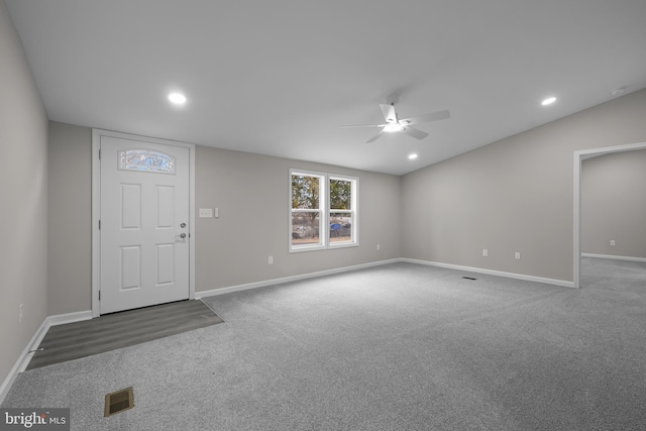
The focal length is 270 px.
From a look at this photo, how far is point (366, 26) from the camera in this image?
7.17 ft

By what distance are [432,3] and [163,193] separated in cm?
369

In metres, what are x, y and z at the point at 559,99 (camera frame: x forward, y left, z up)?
(3.87, -3.37, 1.65)

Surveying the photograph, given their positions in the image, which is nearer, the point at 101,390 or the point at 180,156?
the point at 101,390

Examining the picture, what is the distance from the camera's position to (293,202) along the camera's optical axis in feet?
17.3

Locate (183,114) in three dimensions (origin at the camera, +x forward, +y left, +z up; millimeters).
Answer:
(3178, 1635, 1180)

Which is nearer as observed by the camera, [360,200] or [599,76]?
[599,76]

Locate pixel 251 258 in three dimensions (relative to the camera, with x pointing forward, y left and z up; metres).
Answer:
(4.51, 1.18, -0.72)

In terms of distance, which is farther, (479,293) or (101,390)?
(479,293)

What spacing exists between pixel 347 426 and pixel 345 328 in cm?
136

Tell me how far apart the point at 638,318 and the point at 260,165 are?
5.30 m

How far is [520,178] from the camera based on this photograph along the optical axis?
5.01m

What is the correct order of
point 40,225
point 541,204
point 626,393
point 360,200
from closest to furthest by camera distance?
point 626,393
point 40,225
point 541,204
point 360,200

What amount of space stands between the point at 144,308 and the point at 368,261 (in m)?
4.43

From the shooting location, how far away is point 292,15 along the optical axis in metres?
2.01

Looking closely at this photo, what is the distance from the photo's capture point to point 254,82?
273 cm

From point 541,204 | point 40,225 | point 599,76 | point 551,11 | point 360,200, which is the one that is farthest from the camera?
point 360,200

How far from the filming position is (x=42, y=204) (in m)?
2.80

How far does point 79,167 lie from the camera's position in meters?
3.20

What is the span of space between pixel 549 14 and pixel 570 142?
119 inches

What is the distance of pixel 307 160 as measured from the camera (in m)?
5.24

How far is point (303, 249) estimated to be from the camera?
5188 millimetres

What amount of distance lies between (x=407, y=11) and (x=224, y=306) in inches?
147
